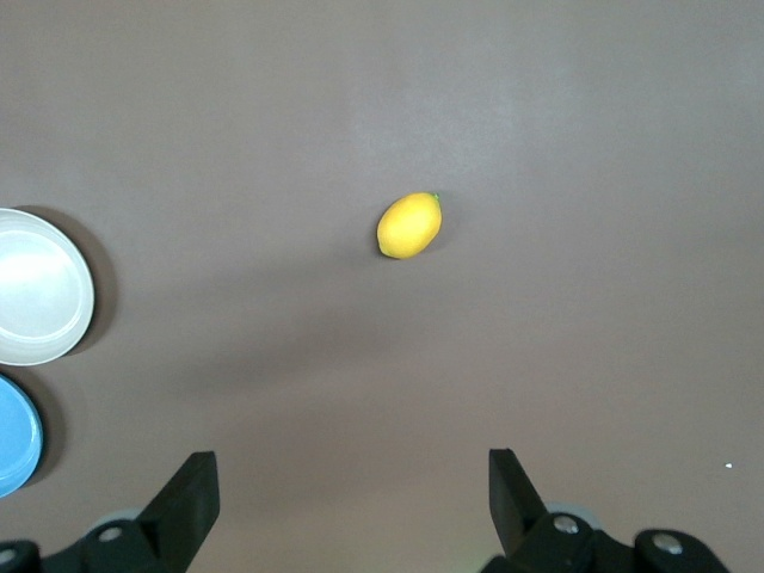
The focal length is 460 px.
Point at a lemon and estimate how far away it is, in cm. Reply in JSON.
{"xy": [410, 223], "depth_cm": 52.5}
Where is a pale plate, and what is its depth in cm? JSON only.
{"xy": [45, 281], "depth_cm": 57.7}
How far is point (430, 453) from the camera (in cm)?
63.6
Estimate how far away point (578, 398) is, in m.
0.623
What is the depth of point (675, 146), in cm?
56.2
